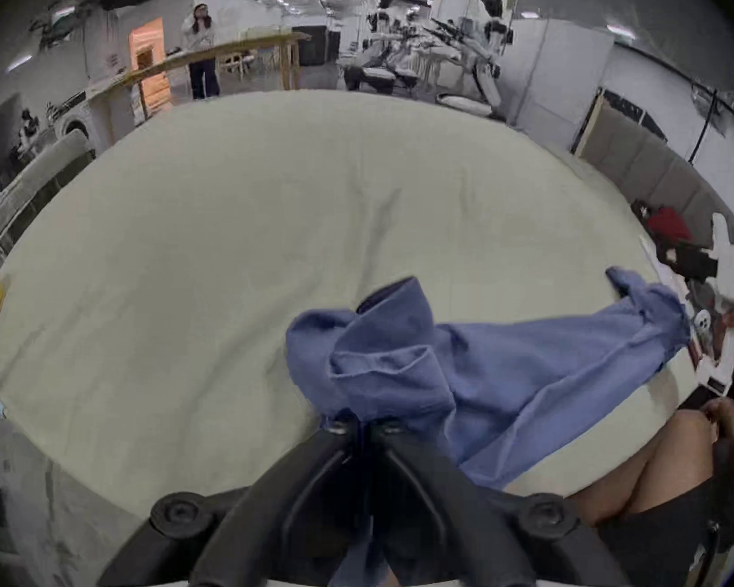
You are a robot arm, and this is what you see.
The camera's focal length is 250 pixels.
Q1. Which sits closer to the camera, the spot at <489, 159> or the spot at <295, 282>, in this frame? Format: JSON
A1. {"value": "spot at <295, 282>"}

Q2. Looking at this photo, is the spot at <384, 151> farther from the camera than the spot at <477, 314>? Format: JSON
A2. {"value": true}

Q3. Find out if the spot at <350, 269> is farther than 30 centimeters from the camera
Format: JSON
A3. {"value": false}

Q4. What depth would a depth sensor at the camera report for the spot at <298, 114>? Measure in centimetres. Roughly is fine. Format: JSON
A4. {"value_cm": 51}

Q5. Camera-to-spot at <242, 477> range? Measure in centimetres. Roughly is fine. Format: JSON
A5. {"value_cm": 11}

